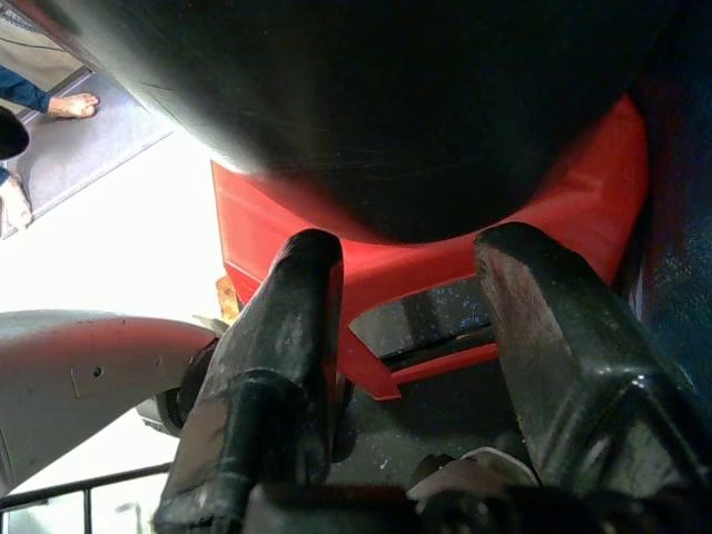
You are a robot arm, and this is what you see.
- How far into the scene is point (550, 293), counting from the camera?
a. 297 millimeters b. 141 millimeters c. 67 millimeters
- c
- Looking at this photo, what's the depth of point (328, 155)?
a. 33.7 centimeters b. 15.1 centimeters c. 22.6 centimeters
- b
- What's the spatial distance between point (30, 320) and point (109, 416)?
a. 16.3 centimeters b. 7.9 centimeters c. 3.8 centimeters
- b
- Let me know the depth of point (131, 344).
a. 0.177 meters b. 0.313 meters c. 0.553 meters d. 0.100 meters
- b
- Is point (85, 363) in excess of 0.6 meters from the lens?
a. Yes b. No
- b
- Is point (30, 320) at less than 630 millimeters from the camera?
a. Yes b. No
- a
